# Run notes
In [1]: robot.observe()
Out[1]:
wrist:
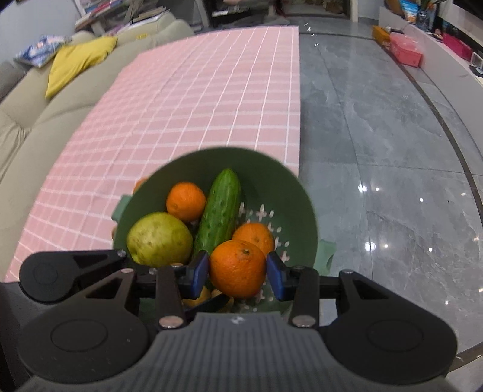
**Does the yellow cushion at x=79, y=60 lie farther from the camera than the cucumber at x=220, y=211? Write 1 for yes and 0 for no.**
1

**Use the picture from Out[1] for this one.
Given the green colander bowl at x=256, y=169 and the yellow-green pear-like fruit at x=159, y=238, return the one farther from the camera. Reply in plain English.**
For the green colander bowl at x=256, y=169 versus the yellow-green pear-like fruit at x=159, y=238, the deeper object is the green colander bowl.

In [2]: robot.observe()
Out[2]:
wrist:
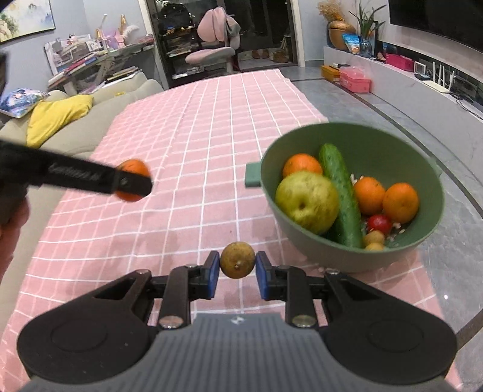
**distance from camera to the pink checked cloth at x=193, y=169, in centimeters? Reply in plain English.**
Seen from the camera, the pink checked cloth at x=193, y=169 lies at a depth of 38.4 centimetres.

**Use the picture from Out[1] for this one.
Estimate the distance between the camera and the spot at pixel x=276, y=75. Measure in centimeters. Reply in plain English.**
The camera sees the spot at pixel x=276, y=75 at a depth of 44.5 centimetres.

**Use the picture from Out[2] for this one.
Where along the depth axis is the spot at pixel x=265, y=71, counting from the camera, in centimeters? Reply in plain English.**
The distance from the camera to the spot at pixel x=265, y=71 is 84.4 centimetres.

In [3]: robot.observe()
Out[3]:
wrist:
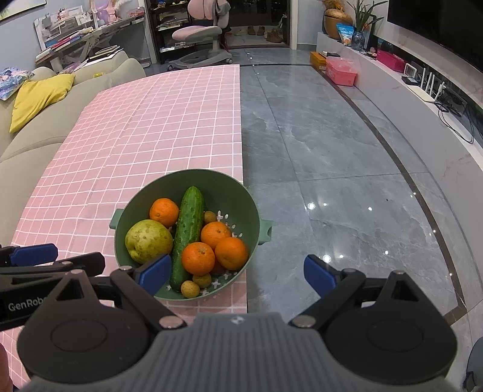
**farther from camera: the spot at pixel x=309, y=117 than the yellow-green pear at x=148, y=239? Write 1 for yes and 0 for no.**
1

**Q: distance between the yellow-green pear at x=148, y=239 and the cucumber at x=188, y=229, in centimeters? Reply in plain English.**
In the real scene, the yellow-green pear at x=148, y=239 and the cucumber at x=188, y=229 are separated by 6.5 centimetres, point to point.

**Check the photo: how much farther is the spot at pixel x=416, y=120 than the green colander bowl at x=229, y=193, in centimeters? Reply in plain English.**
The distance from the camera to the spot at pixel x=416, y=120 exceeds that to the green colander bowl at x=229, y=193 by 63.5 centimetres.

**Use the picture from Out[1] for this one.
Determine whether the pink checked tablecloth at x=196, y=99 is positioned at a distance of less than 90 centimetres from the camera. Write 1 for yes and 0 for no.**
1

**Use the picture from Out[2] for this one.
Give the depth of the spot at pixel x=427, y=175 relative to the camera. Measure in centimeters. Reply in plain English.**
The depth of the spot at pixel x=427, y=175 is 18.3 centimetres.

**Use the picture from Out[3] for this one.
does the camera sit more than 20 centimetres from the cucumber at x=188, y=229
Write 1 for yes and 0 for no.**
1

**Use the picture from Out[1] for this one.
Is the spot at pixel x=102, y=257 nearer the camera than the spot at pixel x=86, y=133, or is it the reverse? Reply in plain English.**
In the depth comparison of the spot at pixel x=102, y=257 and the spot at pixel x=86, y=133, the closer one is the spot at pixel x=102, y=257.

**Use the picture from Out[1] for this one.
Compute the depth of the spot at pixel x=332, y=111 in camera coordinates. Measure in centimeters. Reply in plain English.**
The depth at the spot at pixel x=332, y=111 is 93.0 centimetres.

